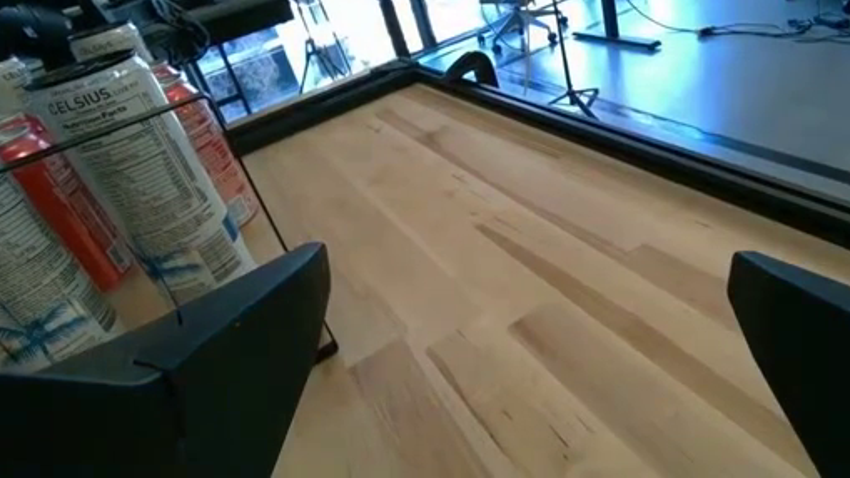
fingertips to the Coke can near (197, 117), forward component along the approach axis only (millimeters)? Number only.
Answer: 281
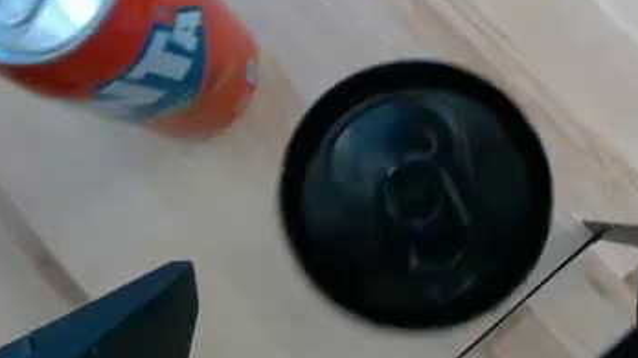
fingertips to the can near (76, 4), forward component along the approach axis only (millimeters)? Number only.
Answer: 79
